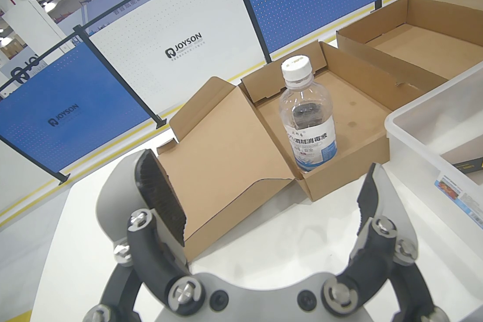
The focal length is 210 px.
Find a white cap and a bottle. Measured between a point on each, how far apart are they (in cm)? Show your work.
White cap: pixel (297, 68), depth ~ 21.0 cm
Bottle: pixel (304, 105), depth ~ 23.5 cm
Offset across the image ~ 3.4 cm
Depth offset = 23.5 - 21.0 = 2.5 cm
Total distance = sqrt(offset across the image**2 + depth offset**2) = sqrt(3.4**2 + 2.5**2) = 4.2 cm
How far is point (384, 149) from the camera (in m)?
0.28
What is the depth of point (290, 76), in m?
0.22
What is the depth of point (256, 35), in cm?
226.2
